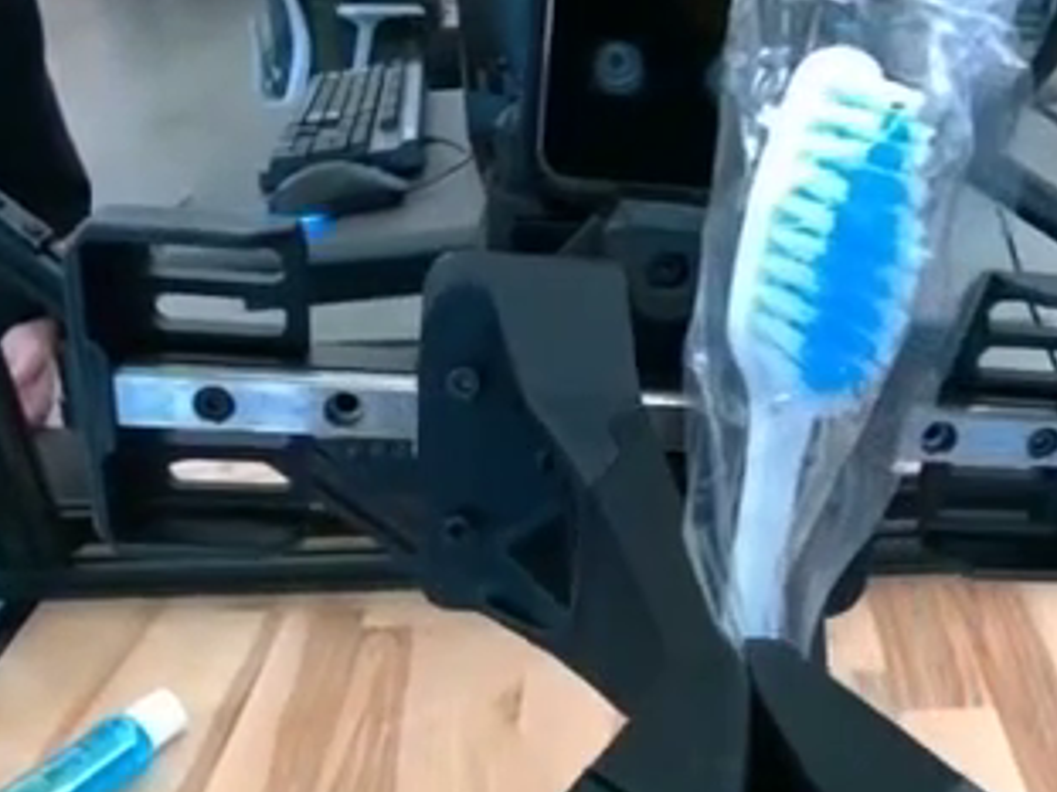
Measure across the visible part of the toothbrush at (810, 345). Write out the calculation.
Physical size ≈ 1.7 cm
Edge pixels: (729, 328), (892, 363)
Apparent size = √((892 - 729)² + (363 - 328)²) = 167 px
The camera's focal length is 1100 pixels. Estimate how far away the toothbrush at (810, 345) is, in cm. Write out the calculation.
Distance from the camera = focal length · physical size / apparent size = 1100 · 1.7 / 167 = 11.2 cm
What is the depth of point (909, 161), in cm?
10.4
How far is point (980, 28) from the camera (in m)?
0.104
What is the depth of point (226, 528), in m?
0.195
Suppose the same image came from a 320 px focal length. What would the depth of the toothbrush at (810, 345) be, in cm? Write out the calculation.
Distance from the camera = focal length · physical size / apparent size = 320 · 1.7 / 167 = 3.3 cm
